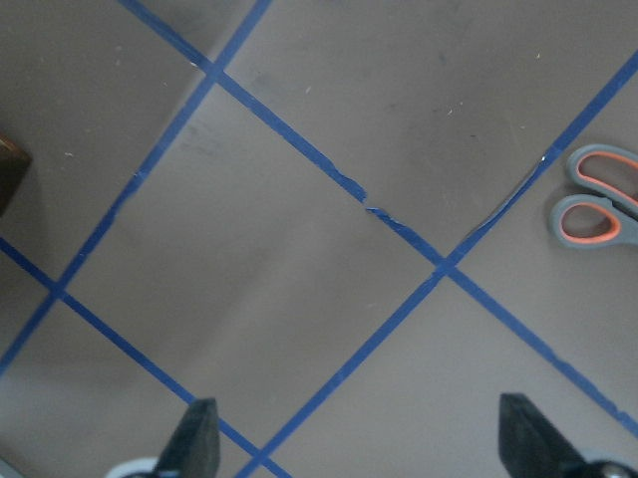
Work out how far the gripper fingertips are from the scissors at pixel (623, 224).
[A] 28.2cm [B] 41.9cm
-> A
